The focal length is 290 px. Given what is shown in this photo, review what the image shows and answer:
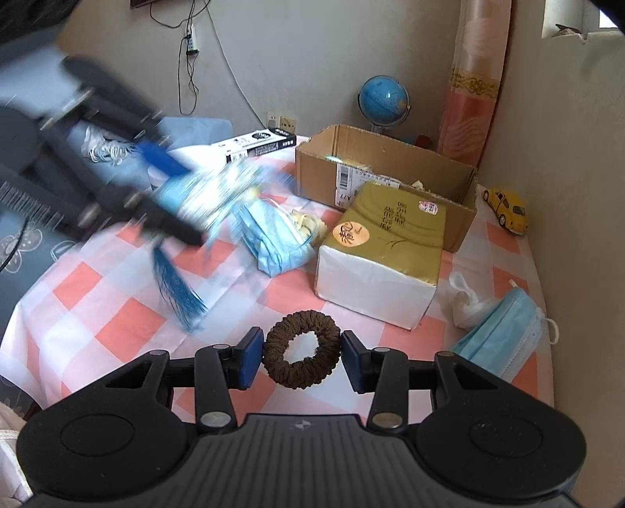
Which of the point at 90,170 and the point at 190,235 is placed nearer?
the point at 90,170

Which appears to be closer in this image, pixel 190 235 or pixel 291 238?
pixel 190 235

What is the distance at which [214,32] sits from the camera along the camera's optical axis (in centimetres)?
112.3

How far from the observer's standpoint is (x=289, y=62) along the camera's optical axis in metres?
1.149

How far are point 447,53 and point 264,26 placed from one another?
0.859m

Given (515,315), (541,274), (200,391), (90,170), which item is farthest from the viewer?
(541,274)

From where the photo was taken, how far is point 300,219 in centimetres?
30.2

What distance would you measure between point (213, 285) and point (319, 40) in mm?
1305

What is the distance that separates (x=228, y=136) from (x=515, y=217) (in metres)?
0.908

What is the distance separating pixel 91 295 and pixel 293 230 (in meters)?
0.222

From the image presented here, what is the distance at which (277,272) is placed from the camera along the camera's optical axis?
27.0 cm

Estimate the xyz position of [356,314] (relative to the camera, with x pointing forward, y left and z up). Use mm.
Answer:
(248, -47, -41)

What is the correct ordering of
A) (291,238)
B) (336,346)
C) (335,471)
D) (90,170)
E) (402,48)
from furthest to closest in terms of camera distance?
(402,48) > (291,238) > (336,346) > (90,170) > (335,471)

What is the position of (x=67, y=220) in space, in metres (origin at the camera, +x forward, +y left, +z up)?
(0.085, 0.091, 0.018)

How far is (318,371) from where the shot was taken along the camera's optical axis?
13.7cm

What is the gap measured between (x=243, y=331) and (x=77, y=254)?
252 millimetres

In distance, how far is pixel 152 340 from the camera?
21.4cm

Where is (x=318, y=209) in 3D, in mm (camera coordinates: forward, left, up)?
(366, -20, 74)

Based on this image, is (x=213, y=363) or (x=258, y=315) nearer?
(x=213, y=363)

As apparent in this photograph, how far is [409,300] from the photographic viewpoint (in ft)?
0.701

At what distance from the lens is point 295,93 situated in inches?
49.22

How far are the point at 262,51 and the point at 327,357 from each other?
151.3cm

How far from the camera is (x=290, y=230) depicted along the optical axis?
275mm
